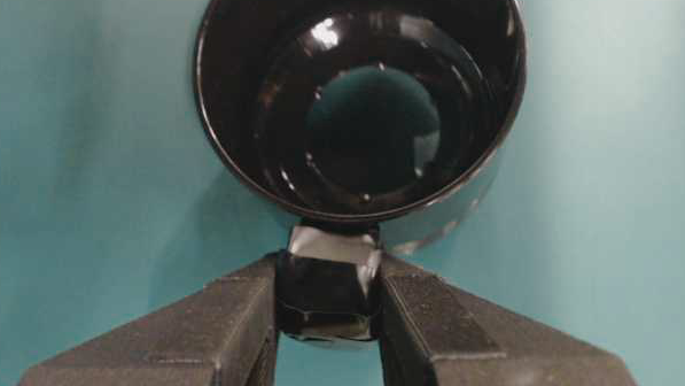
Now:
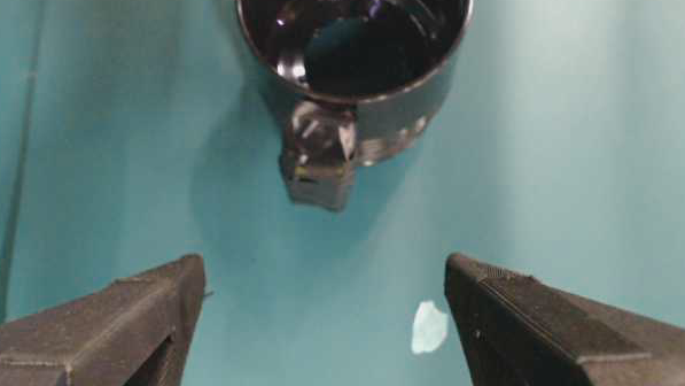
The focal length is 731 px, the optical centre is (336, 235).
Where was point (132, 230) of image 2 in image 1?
hidden
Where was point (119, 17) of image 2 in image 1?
[65, 80]
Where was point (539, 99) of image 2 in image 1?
[608, 177]
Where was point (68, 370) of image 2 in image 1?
on the gripper
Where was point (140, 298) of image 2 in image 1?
on the gripper
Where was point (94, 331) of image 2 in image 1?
on the gripper
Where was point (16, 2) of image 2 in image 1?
out of view
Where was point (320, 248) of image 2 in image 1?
[329, 384]
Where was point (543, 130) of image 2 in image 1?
[614, 218]
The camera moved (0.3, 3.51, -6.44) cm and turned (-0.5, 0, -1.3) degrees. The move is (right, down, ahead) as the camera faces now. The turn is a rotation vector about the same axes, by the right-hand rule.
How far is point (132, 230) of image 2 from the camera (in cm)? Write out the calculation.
Same point in image 1: hidden, so can't triangulate
Estimated depth ~ 27.3 cm
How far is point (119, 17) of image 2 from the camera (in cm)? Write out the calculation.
Same point in image 1: (65, 80)
Lens distortion: small
Without the rotation = (65, 80) rotated by (0.5, 0, 1.3) degrees = (68, 67)
Shift in x = 68 - 119 = -51 px
Pixels from centre = 68 - 336 = -268 px
Depth = (focal length * move right - pixels from centre * move ahead) / shift = (731 * 0.3 - (-268) * (-6.44)) / (-51) = (219.3 - 1725.92) / (-51) = -1506.62 / (-51) = 29.5 cm
